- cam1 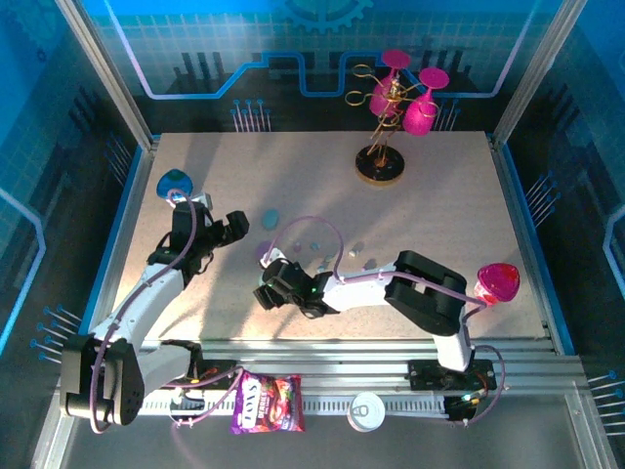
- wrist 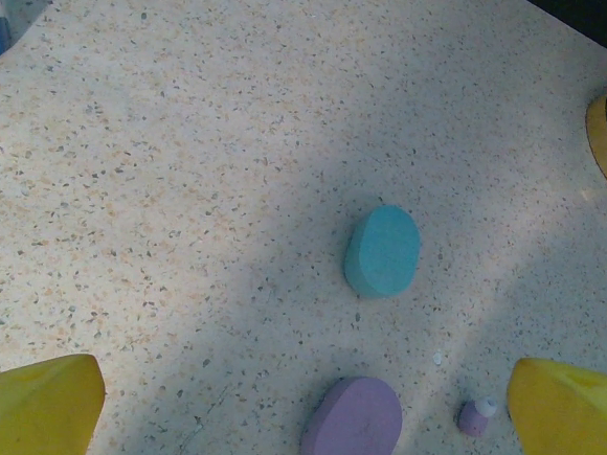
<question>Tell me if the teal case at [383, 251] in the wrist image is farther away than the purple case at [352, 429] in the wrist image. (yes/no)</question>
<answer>yes</answer>
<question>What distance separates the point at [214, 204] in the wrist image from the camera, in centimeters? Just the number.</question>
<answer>23.7</answer>
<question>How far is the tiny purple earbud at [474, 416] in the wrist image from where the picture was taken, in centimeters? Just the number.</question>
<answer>24.8</answer>
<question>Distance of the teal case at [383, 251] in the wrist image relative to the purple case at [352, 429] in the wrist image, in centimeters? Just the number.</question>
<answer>9.9</answer>
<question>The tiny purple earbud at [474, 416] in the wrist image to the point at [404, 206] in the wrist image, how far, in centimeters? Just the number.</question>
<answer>14.3</answer>
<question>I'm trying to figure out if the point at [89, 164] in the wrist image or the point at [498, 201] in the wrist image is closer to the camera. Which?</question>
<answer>point at [89, 164] in the wrist image</answer>
